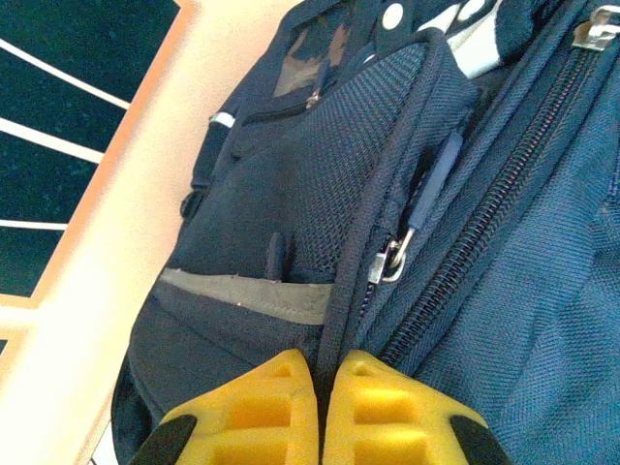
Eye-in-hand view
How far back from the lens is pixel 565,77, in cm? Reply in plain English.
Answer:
Seen from the camera, pixel 565,77 lies at a depth of 10.8 cm.
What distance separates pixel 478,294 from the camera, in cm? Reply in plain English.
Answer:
Pixel 478,294 sits 10.4 cm from the camera.
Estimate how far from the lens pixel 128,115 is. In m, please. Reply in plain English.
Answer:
From where the picture was taken, pixel 128,115 is about 0.360 m away.
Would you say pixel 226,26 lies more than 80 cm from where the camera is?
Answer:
No
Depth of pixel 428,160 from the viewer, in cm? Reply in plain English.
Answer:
In this image, the depth of pixel 428,160 is roughly 10.7 cm.
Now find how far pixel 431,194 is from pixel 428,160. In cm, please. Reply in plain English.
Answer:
A string stretched from pixel 428,160 to pixel 431,194 would measure 1.1 cm.
